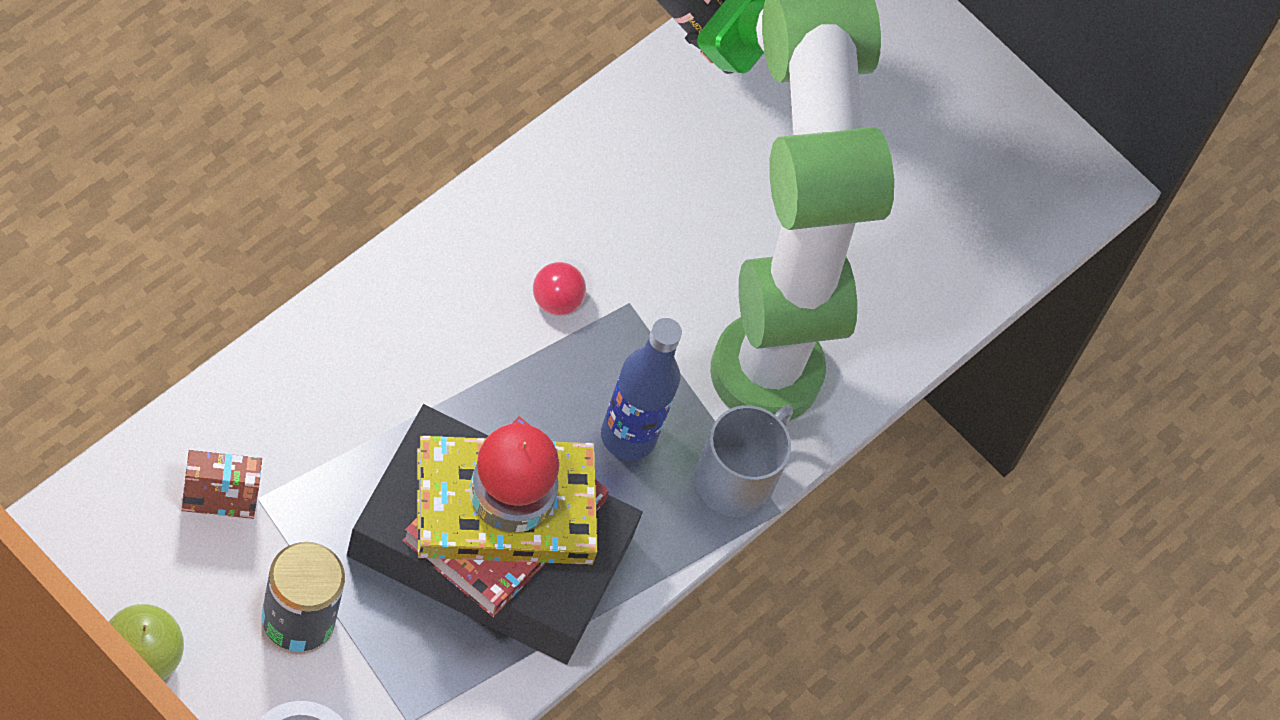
**what is distance of the book seen at (478, 539) to the camera
In meters, please. Use a full sentence.**
The z-distance from the camera to the book seen at (478, 539) is 3.54 meters.

**From the viewpoint of this shot, is point (847, 199) under 2 meters away? Reply YES or NO.**
NO

**Tell me the distance from the viewpoint to the box seen at (221, 484). In meters, please. Use a full sentence.**
The range from the camera to the box seen at (221, 484) is 3.58 meters.

**Would point (207, 498) be more than 7 meters from the camera in this shot? Reply YES or NO.**
NO

